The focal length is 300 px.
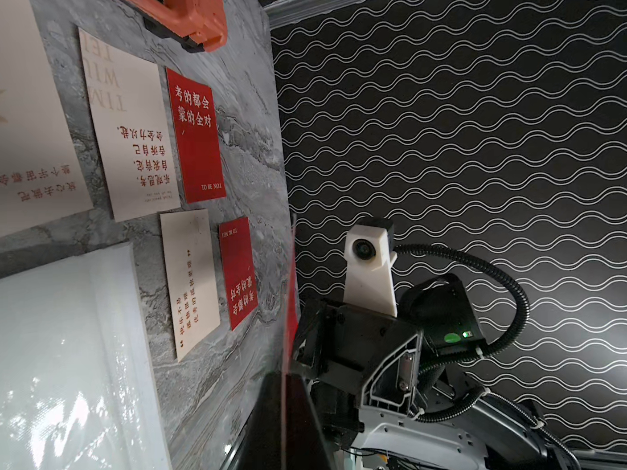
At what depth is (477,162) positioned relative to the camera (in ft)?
2.246

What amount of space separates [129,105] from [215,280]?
21.2 centimetres

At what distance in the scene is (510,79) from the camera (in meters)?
0.662

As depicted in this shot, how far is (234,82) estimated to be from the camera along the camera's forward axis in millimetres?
486

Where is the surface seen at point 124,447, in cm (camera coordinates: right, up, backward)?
(-14.6, -15.3, -22.3)

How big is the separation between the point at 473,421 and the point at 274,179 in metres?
0.506

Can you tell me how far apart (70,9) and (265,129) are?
418 millimetres

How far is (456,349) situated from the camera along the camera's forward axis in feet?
1.058

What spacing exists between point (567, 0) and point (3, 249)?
95.3 cm

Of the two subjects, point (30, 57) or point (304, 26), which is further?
point (304, 26)

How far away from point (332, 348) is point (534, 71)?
2.325ft

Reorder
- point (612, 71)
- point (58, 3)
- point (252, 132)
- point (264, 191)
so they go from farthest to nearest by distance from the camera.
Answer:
1. point (612, 71)
2. point (264, 191)
3. point (252, 132)
4. point (58, 3)

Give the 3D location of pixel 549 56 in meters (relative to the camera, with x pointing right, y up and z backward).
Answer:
(0.482, 0.345, -0.647)

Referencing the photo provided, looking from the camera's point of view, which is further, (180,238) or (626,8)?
(626,8)

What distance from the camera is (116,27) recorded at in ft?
0.817

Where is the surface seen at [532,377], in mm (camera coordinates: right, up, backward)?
(470, -288, -702)

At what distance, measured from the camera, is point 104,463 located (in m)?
0.202

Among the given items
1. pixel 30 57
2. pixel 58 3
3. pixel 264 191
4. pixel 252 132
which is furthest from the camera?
pixel 264 191

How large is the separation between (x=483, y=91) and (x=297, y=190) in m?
0.458

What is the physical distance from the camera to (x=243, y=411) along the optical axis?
1.416ft

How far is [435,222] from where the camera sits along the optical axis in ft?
2.325

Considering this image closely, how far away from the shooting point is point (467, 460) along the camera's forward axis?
0.415 m

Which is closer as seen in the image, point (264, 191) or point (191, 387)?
point (191, 387)
